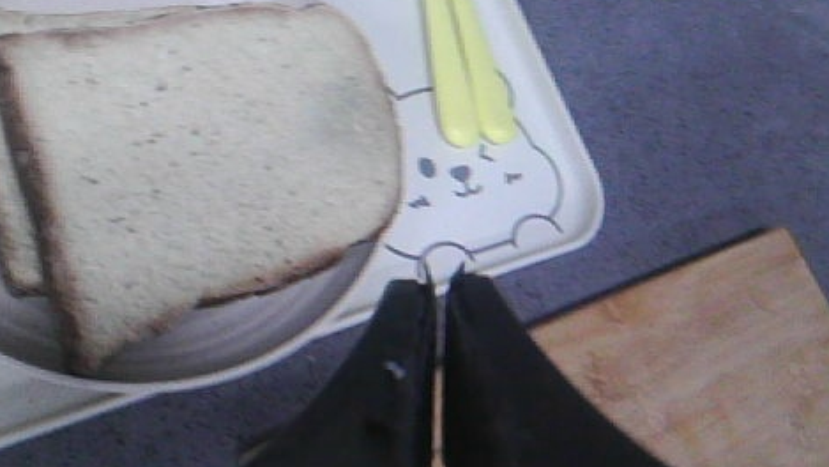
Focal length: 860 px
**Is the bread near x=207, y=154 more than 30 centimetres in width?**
No.

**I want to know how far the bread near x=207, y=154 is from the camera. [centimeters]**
29.8 centimetres.

